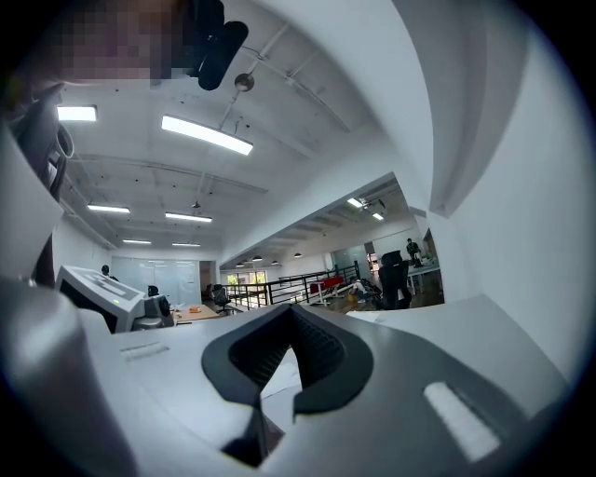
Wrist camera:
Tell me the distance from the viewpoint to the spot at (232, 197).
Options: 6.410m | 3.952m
3.952m
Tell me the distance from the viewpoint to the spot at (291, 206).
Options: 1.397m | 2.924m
2.924m
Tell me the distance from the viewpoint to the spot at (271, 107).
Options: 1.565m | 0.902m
1.565m
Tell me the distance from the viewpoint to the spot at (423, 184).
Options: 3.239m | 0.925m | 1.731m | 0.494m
0.925m
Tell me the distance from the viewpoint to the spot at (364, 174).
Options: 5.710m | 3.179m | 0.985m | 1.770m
1.770m
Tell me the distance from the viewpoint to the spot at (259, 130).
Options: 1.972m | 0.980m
1.972m
